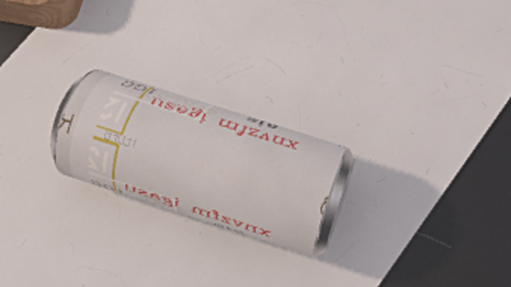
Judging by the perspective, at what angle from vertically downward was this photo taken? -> Approximately 16 degrees.
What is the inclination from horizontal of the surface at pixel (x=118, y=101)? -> Approximately 21 degrees.
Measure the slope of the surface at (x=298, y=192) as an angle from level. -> Approximately 11 degrees.
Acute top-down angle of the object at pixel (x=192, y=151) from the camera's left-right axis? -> Approximately 19 degrees.
